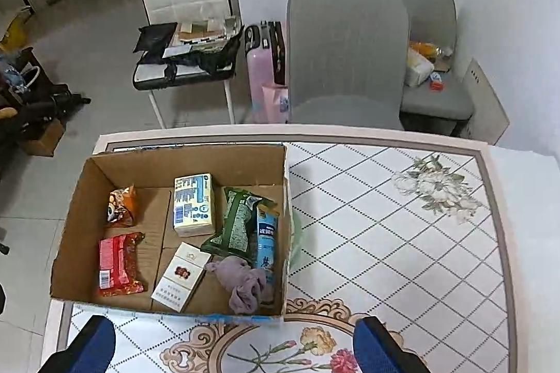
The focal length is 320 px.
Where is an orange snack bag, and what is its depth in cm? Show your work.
Pixel: (121, 204)
Edges: (122, 188), (122, 226)
Apparent size = 226 - 188 = 38 px
Real size: about 6.6 cm
Depth = focal length * real size / apparent size = 320 * 6.6 / 38 = 55.6 cm
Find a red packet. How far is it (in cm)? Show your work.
Pixel: (117, 264)
Edges: (120, 234), (121, 294)
Apparent size = sqrt((121 - 120)^2 + (294 - 234)^2) = 60 px
Real size: about 10.0 cm
Depth = focal length * real size / apparent size = 320 * 10.0 / 60 = 53.3 cm
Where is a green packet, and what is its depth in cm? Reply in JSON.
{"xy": [235, 221], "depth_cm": 47.9}
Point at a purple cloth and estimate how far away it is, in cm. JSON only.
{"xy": [243, 284], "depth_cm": 42.1}
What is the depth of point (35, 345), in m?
1.241
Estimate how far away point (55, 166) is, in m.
1.660
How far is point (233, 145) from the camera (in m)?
0.471
